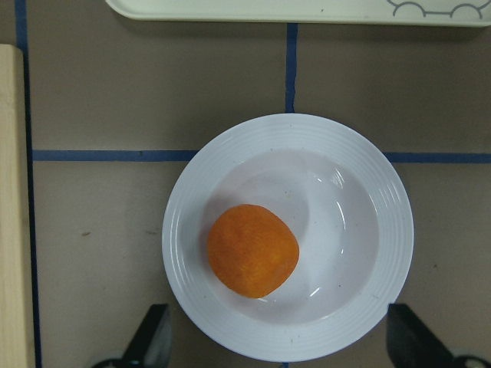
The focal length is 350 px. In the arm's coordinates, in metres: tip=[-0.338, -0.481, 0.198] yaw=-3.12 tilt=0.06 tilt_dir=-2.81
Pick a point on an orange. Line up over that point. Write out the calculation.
Orange: pixel (253, 247)
Spot straight below the gripper: (252, 238)
Offset right in the image ≈ 0.001 m
Offset up in the image ≈ -0.007 m
Image right, in the arm's axes = (cos(yaw), sin(yaw)) = (cos(-3.12), sin(-3.12)) = (-1.000, -0.022)
Image up, in the arm's axes = (-sin(yaw), cos(yaw)) = (0.022, -1.000)
Move = offset right × image right + offset up × image up = 0.001 × (-1.000, -0.022) + (-0.007) × (0.022, -1.000) = (-0.001, 0.007) m
Goal = tip + move = (-0.338, -0.481) + (-0.001, 0.007) = (-0.339, -0.474) m
Length of the move = √((-0.001)² + 0.007²) = 0.007 m
Lined up already (within 0.02 m)? 0.007 < 0.02, so yes
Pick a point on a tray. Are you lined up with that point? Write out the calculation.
Tray: pixel (457, 13)
Spot straight below the gripper: (252, 238)
Offset right in the image ≈ 0.209 m
Offset up in the image ≈ 0.208 m
Image right, in the arm's axes = (cos(yaw), sin(yaw)) = (cos(-3.12), sin(-3.12)) = (-1.000, -0.022)
Image up, in the arm's axes = (-sin(yaw), cos(yaw)) = (0.022, -1.000)
Move = offset right × image right + offset up × image up = 0.209 × (-1.000, -0.022) + 0.208 × (0.022, -1.000) = (-0.204, -0.213) m
Goal = tip + move = (-0.338, -0.481) + (-0.204, -0.213) = (-0.542, -0.694) m
Length of the move = √((-0.204)² + (-0.213)²) = 0.295 m
Lined up (within 0.02 m)? 0.295 ≥ 0.02, so no
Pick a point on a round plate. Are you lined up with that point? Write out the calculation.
Round plate: pixel (308, 168)
Spot straight below the gripper: (252, 238)
Offset right in the image ≈ 0.057 m
Offset up in the image ≈ 0.058 m
Image right, in the arm's axes = (cos(yaw), sin(yaw)) = (cos(-3.12), sin(-3.12)) = (-1.000, -0.022)
Image up, in the arm's axes = (-sin(yaw), cos(yaw)) = (0.022, -1.000)
Move = offset right × image right + offset up × image up = 0.057 × (-1.000, -0.022) + 0.058 × (0.022, -1.000) = (-0.056, -0.059) m
Goal = tip + move = (-0.338, -0.481) + (-0.056, -0.059) = (-0.394, -0.540) m
Length of the move = √((-0.056)² + (-0.059)²) = 0.081 m
Lined up (within 0.02 m)? 0.081 ≥ 0.02, so no
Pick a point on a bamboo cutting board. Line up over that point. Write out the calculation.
Bamboo cutting board: pixel (16, 290)
Spot straight below the gripper: (252, 238)
Offset right in the image ≈ -0.228 m
Offset up in the image ≈ -0.058 m
Image right, in the arm's axes = (cos(yaw), sin(yaw)) = (cos(-3.12), sin(-3.12)) = (-1.000, -0.022)
Image up, in the arm's axes = (-sin(yaw), cos(yaw)) = (0.022, -1.000)
Move = offset right × image right + offset up × image up = -0.228 × (-1.000, -0.022) + (-0.058) × (0.022, -1.000) = (0.227, 0.063) m
Goal = tip + move = (-0.338, -0.481) + (0.227, 0.063) = (-0.111, -0.418) m
Length of the move = √(0.227² + 0.063²) = 0.236 m
Lined up already (within 0.02 m)? 0.236 ≥ 0.02, so no
